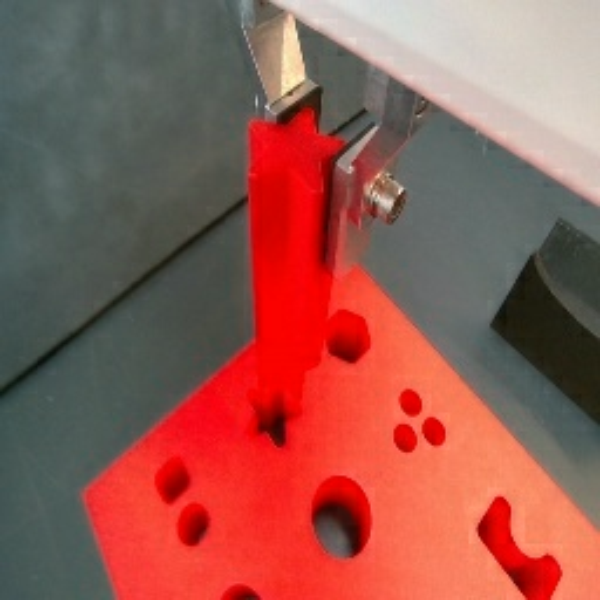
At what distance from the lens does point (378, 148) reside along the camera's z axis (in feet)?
0.36

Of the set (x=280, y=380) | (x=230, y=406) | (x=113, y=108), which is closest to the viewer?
(x=280, y=380)

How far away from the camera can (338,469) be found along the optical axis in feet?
0.76

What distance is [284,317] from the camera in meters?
0.15

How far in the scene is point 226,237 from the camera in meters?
0.39

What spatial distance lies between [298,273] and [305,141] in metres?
0.03

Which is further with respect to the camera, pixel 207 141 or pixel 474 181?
pixel 474 181

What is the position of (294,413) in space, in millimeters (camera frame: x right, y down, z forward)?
(1, 56, 246)

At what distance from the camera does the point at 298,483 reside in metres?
0.23

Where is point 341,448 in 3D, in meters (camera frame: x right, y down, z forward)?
(0.031, 0.071, 0.237)

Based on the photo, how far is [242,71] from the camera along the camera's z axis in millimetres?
389

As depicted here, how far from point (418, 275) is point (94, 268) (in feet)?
1.01

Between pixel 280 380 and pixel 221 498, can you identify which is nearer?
pixel 280 380

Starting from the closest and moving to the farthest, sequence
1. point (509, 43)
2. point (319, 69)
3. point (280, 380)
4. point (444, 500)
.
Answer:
point (509, 43) → point (280, 380) → point (444, 500) → point (319, 69)

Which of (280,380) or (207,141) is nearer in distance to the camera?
(280,380)

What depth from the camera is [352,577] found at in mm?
204

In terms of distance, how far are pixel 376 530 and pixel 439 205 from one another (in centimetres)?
29.1

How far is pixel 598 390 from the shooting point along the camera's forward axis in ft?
0.93

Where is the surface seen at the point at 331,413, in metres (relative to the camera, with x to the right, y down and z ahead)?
(0.026, 0.056, 0.247)

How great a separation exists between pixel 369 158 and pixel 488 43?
0.158ft

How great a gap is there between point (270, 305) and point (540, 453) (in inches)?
10.18

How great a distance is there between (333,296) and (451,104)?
0.729 ft

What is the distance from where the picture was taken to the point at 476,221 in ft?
1.30
